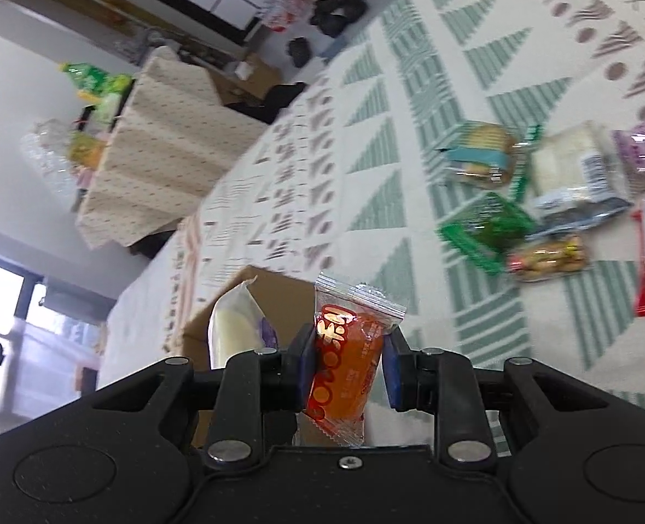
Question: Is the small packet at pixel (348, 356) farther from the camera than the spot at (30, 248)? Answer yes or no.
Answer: no

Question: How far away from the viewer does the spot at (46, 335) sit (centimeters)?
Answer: Somewhere near 240.7 centimeters.

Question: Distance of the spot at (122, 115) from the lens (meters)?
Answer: Somewhere near 0.841 meters.

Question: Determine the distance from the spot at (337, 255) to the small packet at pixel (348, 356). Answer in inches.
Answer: Approximately 11.2 inches.

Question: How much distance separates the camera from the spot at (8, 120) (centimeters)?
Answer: About 146.6 centimeters from the camera.

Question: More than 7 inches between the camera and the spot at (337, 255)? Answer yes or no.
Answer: yes

